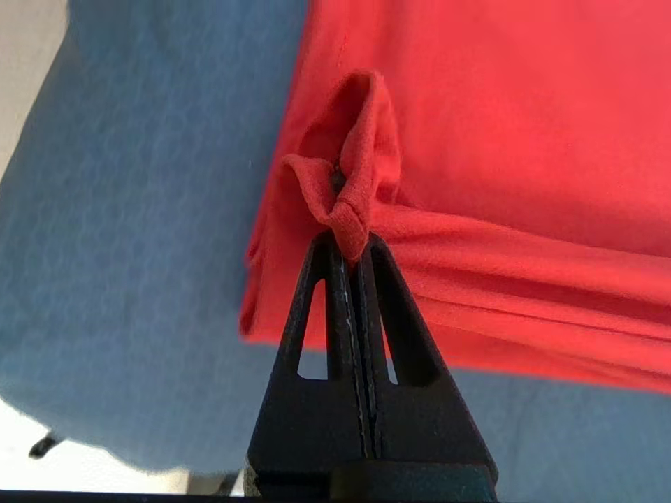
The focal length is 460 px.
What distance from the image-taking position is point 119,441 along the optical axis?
18.0 cm

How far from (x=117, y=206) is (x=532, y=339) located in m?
0.15

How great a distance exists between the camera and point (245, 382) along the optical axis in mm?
168

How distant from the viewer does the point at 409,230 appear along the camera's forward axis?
146mm

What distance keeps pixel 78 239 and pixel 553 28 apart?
0.621ft

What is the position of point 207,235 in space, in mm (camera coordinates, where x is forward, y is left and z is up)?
(151, 44, 6)

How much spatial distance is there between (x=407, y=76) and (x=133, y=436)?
6.73 inches

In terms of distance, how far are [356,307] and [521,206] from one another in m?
0.10

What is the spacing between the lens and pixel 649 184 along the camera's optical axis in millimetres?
201

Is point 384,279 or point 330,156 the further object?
point 330,156

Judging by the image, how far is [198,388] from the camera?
16.7cm

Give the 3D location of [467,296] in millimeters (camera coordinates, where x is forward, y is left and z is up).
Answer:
(157, -44, -15)

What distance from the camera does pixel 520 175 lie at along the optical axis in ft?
0.57

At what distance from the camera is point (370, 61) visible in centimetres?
14.8

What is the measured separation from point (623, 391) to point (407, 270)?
5.63 inches

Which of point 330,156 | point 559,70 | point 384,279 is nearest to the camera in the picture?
point 384,279

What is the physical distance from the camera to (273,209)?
13.5cm

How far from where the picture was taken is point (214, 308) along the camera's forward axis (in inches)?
6.17

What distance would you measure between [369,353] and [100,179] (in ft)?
0.38

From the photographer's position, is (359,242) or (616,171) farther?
(616,171)

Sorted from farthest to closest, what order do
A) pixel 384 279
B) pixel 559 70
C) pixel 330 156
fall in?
pixel 559 70, pixel 330 156, pixel 384 279

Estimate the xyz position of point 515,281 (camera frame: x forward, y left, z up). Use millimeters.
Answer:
(166, -63, -11)
